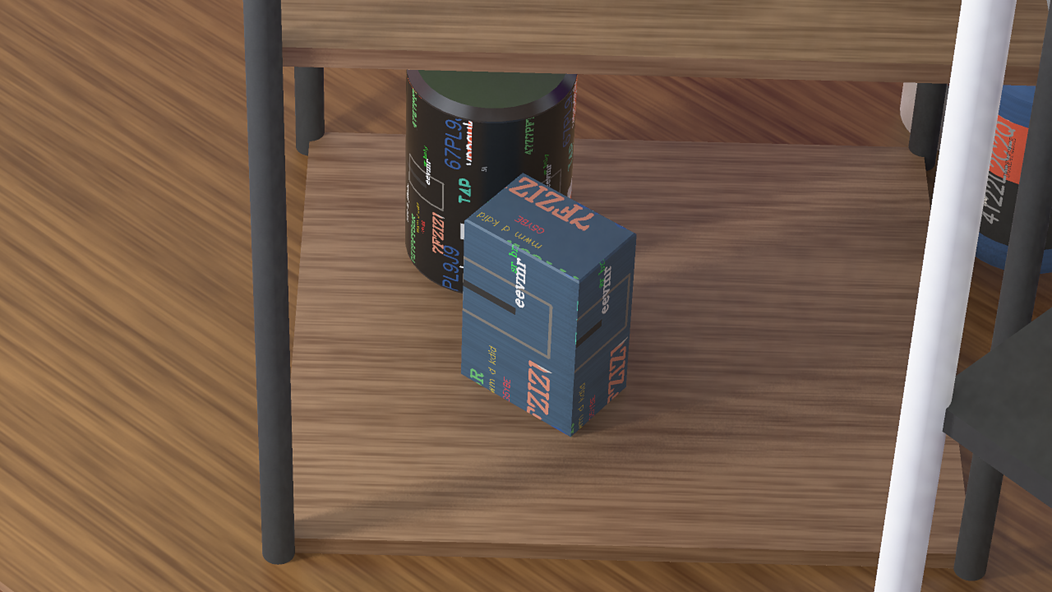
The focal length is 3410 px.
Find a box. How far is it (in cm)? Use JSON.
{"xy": [546, 303], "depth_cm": 142.0}
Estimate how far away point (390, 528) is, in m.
1.42
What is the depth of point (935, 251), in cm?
105.2
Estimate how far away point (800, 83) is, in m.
1.65
